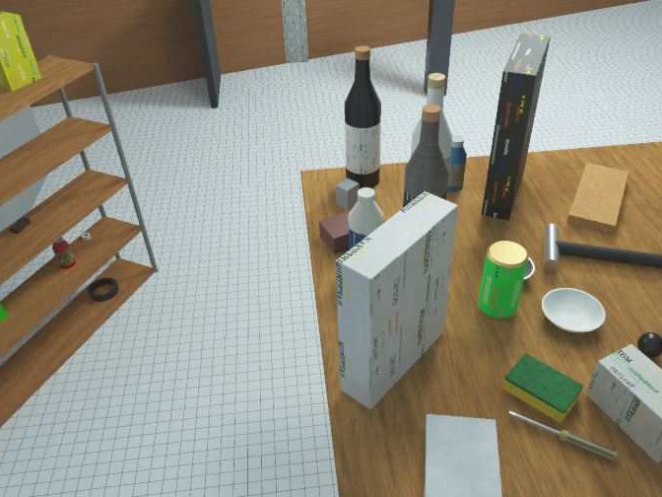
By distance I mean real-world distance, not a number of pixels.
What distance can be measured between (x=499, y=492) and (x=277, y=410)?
1097 millimetres

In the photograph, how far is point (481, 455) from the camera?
2.608 ft

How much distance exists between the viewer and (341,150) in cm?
291.1

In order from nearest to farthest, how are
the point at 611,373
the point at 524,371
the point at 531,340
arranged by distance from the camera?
the point at 611,373 < the point at 524,371 < the point at 531,340

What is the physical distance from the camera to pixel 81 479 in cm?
163.1

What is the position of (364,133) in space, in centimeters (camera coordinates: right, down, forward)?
(7.0, -23.6, 124.0)

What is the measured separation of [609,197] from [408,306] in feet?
2.108

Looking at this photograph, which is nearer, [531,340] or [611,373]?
[611,373]

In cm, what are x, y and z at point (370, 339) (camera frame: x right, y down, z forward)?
(5.2, 11.9, 78.7)

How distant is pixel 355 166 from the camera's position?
4.250 ft

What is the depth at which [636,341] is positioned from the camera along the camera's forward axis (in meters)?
0.963

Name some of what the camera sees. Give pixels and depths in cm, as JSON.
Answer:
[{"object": "box", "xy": [394, 296], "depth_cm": 78.9}, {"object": "bottle", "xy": [363, 125], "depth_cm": 122.9}, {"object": "can", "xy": [502, 279], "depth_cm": 95.5}]

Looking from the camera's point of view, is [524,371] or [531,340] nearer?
[524,371]

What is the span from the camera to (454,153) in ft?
4.111

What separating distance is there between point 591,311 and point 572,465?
0.300 m

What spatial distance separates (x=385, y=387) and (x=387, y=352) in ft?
0.248

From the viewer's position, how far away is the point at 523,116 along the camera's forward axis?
1.078m

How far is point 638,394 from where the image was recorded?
0.794 meters
